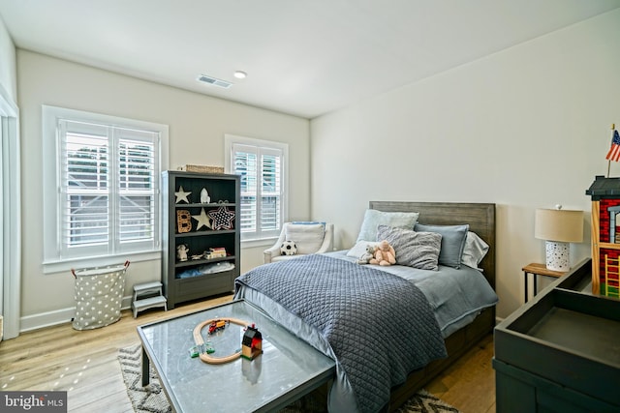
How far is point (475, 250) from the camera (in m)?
2.668
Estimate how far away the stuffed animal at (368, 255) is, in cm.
267.4
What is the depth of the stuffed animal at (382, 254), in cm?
261.7
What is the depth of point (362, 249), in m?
2.916
